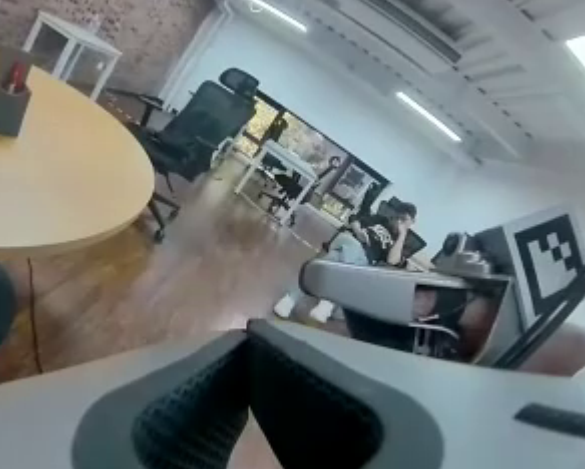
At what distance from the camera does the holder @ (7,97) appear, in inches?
Around 14.4 in.

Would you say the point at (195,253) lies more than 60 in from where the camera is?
Yes.

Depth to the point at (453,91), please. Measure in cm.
Around 354.5 cm.

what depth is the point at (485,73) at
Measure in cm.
Around 301.0 cm.

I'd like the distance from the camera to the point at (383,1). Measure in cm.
Around 247.9 cm.

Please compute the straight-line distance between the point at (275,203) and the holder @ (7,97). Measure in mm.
Around 3761 mm.

